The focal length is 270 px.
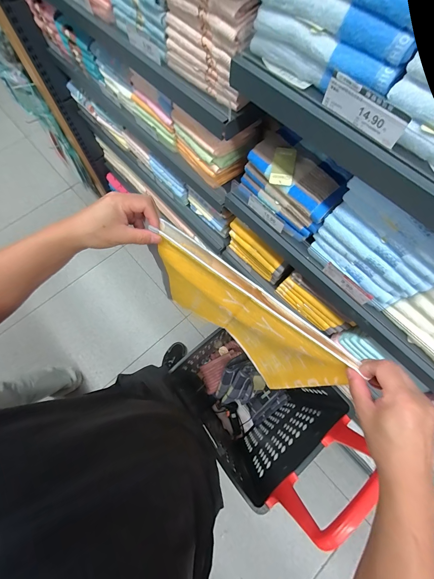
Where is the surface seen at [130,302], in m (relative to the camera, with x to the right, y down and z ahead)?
(-0.551, 0.082, 1.698)

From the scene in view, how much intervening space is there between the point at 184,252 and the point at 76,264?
5.164ft

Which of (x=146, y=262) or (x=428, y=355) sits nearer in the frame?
(x=428, y=355)

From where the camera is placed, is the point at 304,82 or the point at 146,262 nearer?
the point at 304,82

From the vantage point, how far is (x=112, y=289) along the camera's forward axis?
1.739 meters

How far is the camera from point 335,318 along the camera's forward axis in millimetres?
693

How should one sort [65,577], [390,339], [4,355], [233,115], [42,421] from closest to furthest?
[65,577] < [42,421] < [233,115] < [390,339] < [4,355]

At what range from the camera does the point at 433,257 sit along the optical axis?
34.9 centimetres

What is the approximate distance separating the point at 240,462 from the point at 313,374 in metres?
1.043

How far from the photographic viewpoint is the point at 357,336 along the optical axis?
648mm

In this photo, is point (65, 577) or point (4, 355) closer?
point (65, 577)

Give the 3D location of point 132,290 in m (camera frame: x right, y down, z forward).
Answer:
(-0.544, 0.008, 1.725)

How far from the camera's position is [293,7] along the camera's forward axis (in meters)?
0.298

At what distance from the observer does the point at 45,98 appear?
4.218 ft

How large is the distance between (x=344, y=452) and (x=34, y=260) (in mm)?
1539

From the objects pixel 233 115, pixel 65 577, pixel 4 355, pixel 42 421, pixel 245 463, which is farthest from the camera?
pixel 4 355

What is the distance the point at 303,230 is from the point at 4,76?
5.576 feet

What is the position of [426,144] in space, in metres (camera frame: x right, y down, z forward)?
(0.222, -0.154, 0.284)

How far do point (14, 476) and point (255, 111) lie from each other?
23.51 inches

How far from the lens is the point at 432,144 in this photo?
0.280m

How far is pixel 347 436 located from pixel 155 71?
1.003m

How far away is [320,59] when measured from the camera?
12.19 inches

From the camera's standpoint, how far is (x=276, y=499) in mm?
694
